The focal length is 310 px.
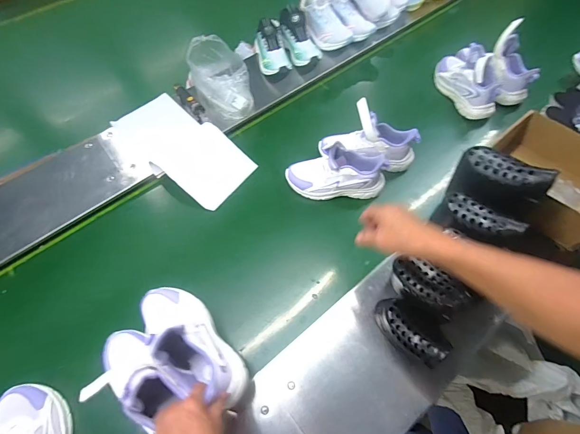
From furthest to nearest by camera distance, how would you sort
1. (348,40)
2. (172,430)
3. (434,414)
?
(348,40) → (434,414) → (172,430)

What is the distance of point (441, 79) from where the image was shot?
0.956 meters

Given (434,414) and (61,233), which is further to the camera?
(61,233)

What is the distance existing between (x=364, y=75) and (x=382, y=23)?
6.96 inches

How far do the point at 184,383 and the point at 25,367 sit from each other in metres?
0.582

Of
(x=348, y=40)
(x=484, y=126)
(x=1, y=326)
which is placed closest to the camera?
(x=1, y=326)

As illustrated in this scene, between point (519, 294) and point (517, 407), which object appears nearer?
point (519, 294)

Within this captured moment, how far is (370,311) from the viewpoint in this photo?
2.088 feet

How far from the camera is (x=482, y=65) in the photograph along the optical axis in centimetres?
83.7

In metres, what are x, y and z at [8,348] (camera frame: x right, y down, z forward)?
(-0.701, 0.329, 0.770)

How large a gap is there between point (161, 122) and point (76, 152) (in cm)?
24.7

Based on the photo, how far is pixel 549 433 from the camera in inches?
34.41

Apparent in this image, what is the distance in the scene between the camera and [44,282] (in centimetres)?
77.8

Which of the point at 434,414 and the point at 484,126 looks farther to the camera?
the point at 484,126

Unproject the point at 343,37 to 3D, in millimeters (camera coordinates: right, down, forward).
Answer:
(174, -586, 1009)

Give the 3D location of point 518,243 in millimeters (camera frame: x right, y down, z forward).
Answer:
(522, 61, 708)

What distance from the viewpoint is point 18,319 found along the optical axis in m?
0.769

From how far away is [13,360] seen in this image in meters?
0.778

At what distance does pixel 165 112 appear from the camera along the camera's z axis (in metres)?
0.936

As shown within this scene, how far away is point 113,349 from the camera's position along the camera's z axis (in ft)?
1.806

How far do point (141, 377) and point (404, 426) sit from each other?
1.442 ft

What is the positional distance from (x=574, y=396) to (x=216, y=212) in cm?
120.5

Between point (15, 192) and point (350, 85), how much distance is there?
102.6 cm
